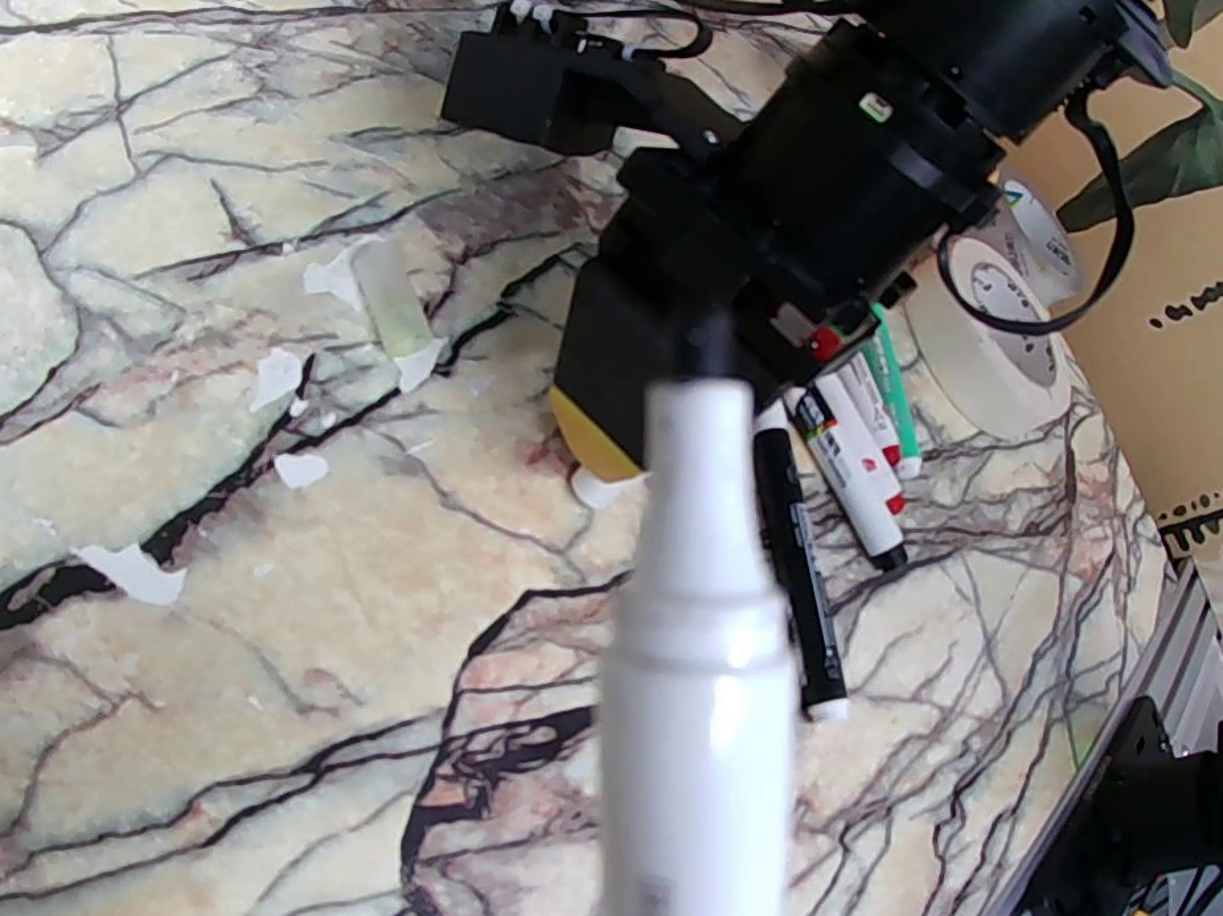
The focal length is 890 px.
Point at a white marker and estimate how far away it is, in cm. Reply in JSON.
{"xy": [701, 677], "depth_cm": 5.8}
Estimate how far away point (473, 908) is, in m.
0.222
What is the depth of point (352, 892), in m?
0.203
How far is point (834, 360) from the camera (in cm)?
20.8
